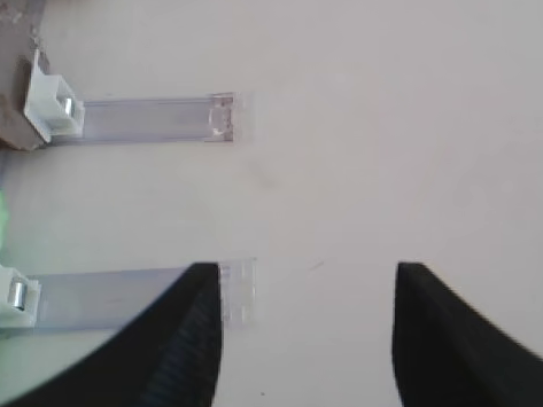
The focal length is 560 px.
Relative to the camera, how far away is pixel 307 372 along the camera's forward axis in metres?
0.32

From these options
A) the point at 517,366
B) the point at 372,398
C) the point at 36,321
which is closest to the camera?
the point at 517,366

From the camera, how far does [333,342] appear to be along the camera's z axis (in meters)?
0.32

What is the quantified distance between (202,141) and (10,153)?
4.92 inches

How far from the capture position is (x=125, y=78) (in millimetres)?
410

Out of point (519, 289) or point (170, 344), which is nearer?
point (170, 344)

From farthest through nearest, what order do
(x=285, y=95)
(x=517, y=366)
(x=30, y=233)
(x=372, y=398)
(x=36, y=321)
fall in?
(x=285, y=95) > (x=30, y=233) > (x=36, y=321) > (x=372, y=398) > (x=517, y=366)

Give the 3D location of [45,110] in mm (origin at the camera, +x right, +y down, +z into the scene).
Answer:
(-141, -59, 362)

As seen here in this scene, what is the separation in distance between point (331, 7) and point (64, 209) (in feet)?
0.81

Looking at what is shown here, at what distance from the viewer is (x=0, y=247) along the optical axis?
0.35 metres

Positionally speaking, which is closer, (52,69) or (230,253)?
(230,253)

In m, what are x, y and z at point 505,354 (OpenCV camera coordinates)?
(0.034, 0.022, 0.080)

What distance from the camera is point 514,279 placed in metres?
0.33

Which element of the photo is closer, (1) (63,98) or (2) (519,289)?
(2) (519,289)

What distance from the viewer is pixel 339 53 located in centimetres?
41.5

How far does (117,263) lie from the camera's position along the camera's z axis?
34.8 centimetres

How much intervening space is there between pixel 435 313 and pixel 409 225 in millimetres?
266

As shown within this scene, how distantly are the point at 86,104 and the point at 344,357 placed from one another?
0.24m

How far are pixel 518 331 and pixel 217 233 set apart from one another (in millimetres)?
188

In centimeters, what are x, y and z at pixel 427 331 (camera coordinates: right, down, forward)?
(2.6, 2.2, 9.4)

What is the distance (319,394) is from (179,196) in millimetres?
150

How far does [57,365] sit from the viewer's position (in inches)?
12.72

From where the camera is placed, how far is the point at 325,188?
365 millimetres
